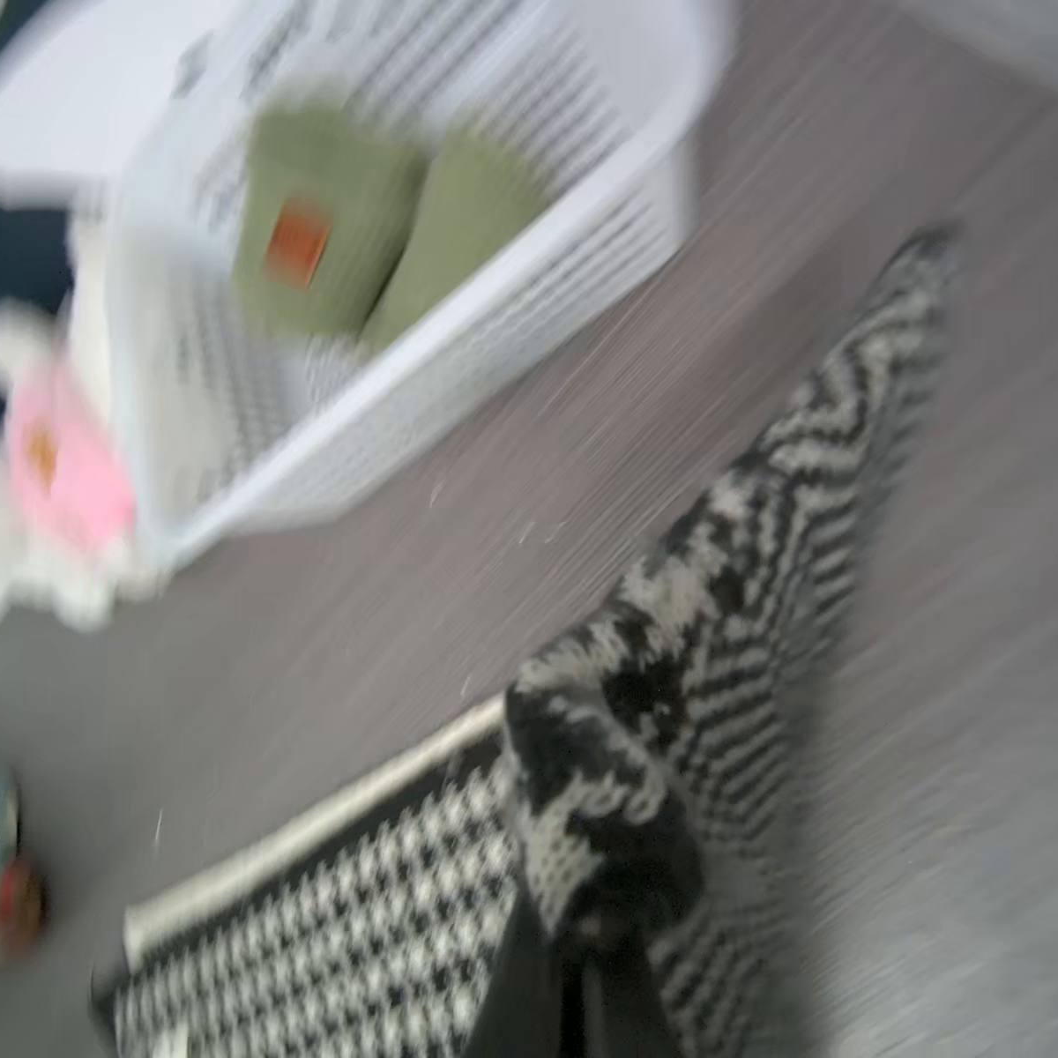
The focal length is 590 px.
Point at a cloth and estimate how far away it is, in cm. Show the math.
Location: (330, 170)
Endpoints: (308, 333), (344, 111)
Apparent span = √((344 − 308)² + (333 − 111)²) = 225 px
Physical span ≈ 11.5 cm
Distance = focal length × physical span / apparent span = 590 × 11.5 / 225 = 30.2 cm
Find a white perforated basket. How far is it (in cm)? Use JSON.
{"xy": [259, 428], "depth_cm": 36.0}
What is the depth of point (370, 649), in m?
0.374
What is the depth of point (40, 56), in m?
0.389
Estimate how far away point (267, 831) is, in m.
0.403
